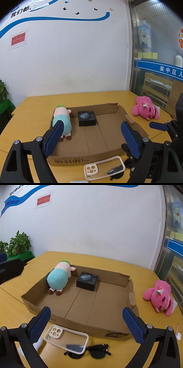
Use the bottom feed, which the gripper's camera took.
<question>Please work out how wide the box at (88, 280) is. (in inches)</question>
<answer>It measures about 4.0 inches.</answer>
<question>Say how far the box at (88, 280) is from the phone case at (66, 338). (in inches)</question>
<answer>Best guess: 11.5 inches.</answer>
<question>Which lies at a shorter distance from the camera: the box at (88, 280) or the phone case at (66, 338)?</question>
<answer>The phone case, I think.</answer>
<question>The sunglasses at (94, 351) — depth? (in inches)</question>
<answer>About 8.3 inches from the camera.</answer>
